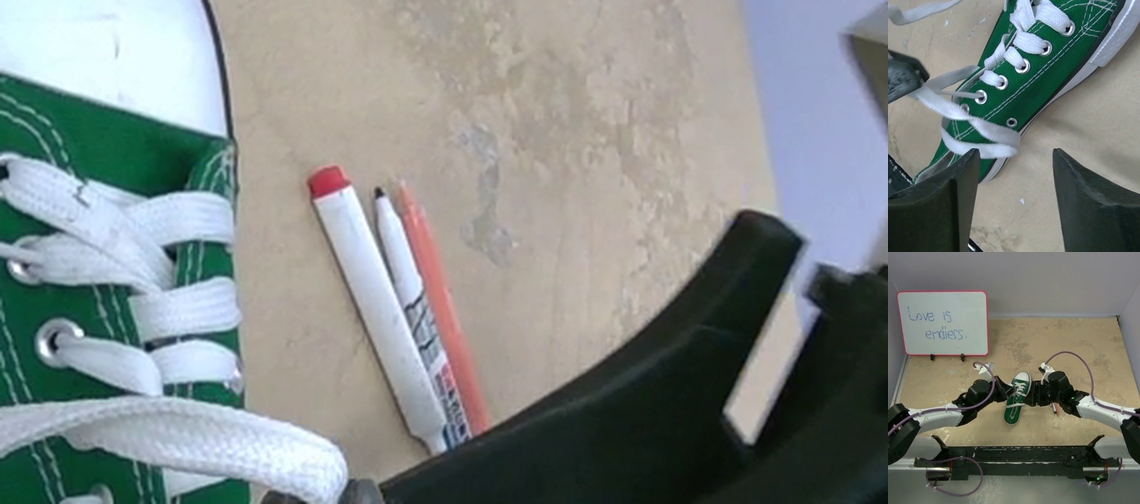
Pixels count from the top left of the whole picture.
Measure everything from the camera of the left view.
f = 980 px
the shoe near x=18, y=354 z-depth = 6.8 inches
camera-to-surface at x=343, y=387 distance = 12.0 inches
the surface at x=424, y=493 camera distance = 9.1 inches
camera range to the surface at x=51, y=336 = 7.0 inches
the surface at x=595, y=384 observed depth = 9.0 inches
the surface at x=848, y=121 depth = 25.7 inches
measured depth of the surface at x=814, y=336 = 8.4 inches
